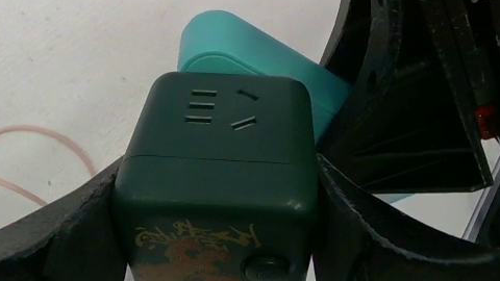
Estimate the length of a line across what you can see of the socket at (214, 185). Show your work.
Actual size ≈ 5.3 cm
Edges: (116, 179), (318, 193)
Apparent size = √((318 − 116)² + (193 − 179)²) = 202 px
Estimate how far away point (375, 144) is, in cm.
15.9
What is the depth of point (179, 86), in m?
0.134
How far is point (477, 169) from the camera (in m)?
0.151
